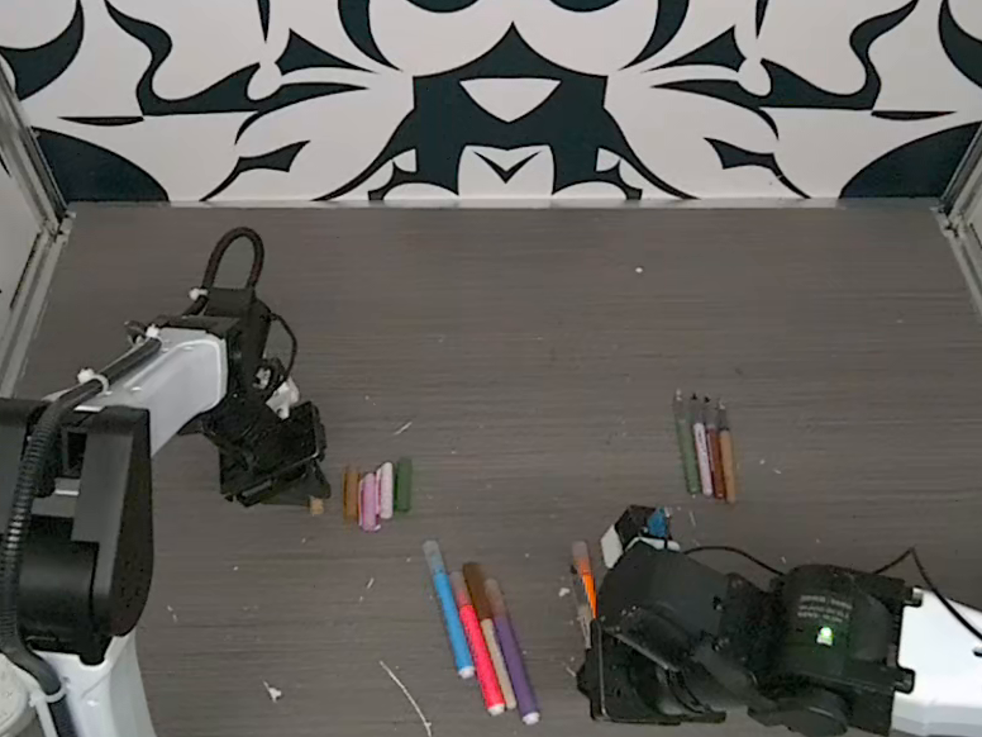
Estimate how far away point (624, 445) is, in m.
1.016
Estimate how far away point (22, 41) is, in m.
1.090
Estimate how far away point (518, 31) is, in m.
1.091
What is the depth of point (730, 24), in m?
1.090
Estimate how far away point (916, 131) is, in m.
1.195
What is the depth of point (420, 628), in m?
0.886
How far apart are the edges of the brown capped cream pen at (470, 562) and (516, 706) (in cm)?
13.4
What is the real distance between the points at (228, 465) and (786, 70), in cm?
77.3
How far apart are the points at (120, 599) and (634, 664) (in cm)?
33.2
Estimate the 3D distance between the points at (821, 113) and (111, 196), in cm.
90.7
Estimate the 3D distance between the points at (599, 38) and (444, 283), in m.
0.359
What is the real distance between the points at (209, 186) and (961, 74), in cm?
93.7
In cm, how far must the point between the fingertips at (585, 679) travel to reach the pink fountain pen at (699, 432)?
34.6
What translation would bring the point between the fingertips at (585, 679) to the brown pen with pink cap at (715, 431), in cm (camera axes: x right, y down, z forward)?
17.2, -15.5, 27.5
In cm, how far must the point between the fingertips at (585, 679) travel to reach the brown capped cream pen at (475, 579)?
19.0
